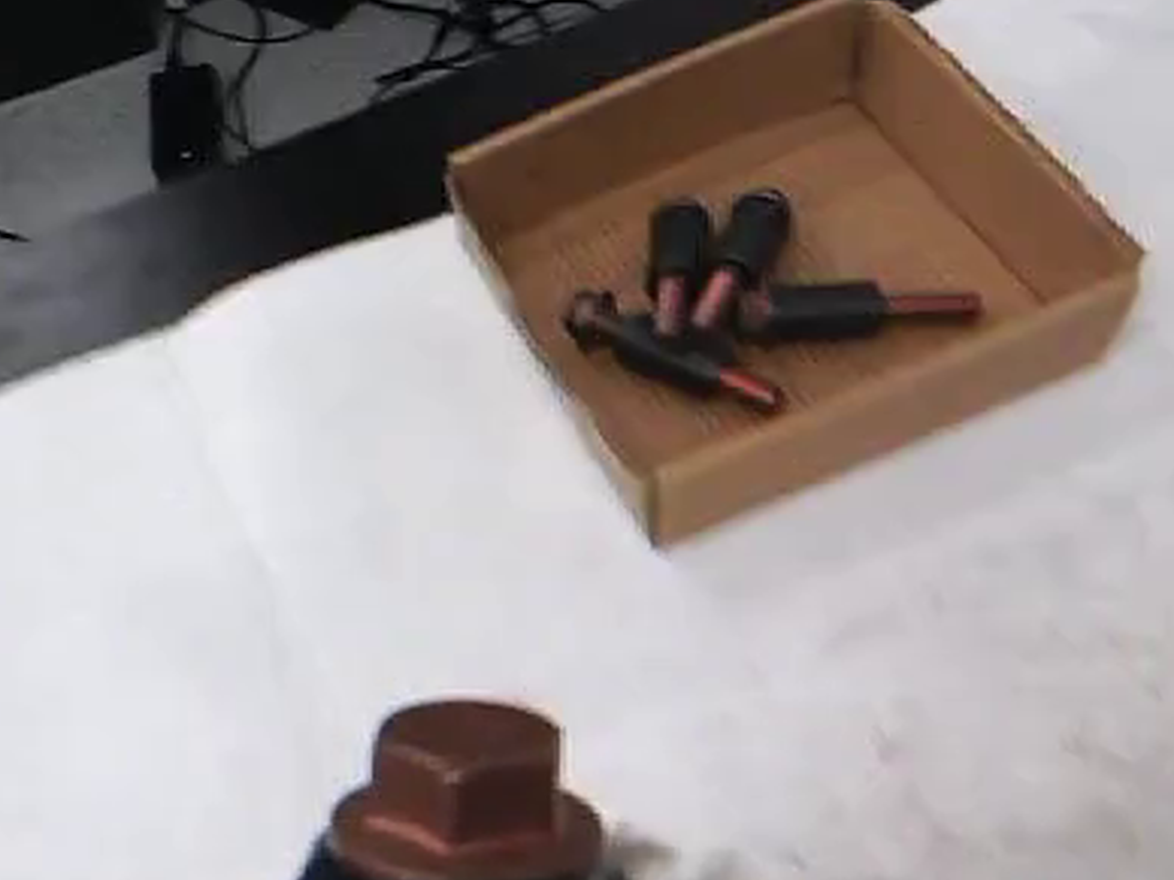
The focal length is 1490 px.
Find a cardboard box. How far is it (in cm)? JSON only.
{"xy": [836, 104], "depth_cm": 53.5}
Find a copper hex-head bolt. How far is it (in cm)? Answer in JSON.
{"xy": [461, 814], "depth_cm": 10.7}
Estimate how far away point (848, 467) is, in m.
0.445
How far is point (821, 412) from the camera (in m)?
0.416
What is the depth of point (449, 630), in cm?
43.8
